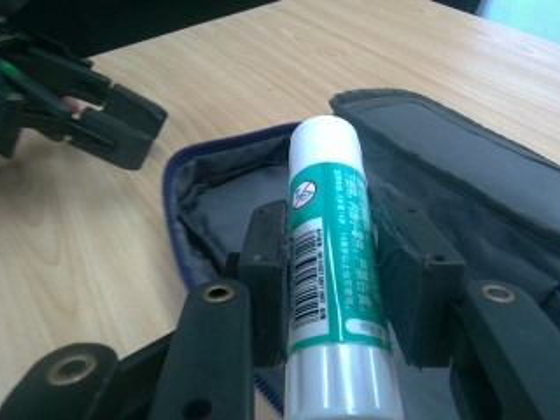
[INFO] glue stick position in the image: (329, 237)
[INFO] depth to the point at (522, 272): 173 mm
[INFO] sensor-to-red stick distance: No red stick in this image
